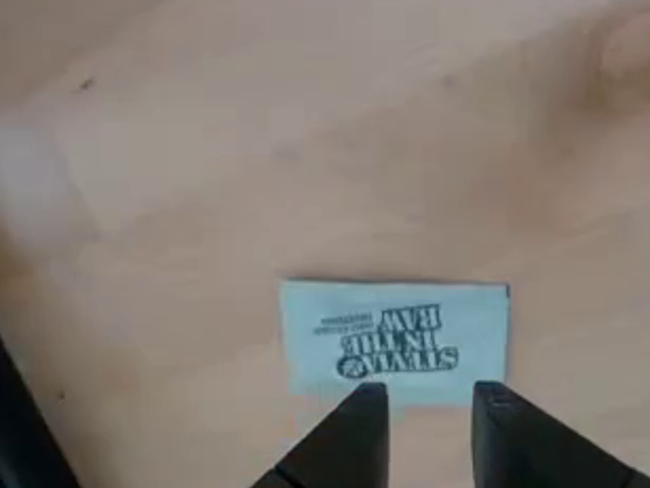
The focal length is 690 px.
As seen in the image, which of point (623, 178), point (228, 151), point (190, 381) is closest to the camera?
point (623, 178)

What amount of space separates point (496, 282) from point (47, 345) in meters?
0.145

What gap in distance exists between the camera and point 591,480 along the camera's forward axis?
68 mm

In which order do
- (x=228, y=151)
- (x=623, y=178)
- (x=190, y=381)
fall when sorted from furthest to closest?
1. (x=190, y=381)
2. (x=228, y=151)
3. (x=623, y=178)

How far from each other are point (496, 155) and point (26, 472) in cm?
17.5

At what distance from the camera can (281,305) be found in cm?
19.4

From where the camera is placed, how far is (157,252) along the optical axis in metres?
0.202

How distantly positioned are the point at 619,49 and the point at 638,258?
49 mm

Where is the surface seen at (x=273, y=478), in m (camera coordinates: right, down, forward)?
(-0.005, 0.024, 0.070)

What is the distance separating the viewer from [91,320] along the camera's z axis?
215mm

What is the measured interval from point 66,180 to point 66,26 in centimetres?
4.3

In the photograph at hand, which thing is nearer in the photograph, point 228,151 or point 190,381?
point 228,151

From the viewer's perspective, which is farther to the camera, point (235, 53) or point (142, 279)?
point (142, 279)

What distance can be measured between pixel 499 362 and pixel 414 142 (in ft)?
0.204

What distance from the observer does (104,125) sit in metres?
0.196

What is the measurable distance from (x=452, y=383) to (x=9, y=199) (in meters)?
0.144

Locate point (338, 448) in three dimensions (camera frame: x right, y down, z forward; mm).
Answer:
(2, 23, 76)

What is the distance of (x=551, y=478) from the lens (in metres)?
0.069

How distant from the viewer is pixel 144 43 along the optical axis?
0.611 feet

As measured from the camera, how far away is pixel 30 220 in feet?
0.694

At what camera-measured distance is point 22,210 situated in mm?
211

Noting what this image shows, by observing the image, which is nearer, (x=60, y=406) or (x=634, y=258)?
(x=634, y=258)

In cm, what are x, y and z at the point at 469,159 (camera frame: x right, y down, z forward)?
(3.6, -2.1, 16.9)
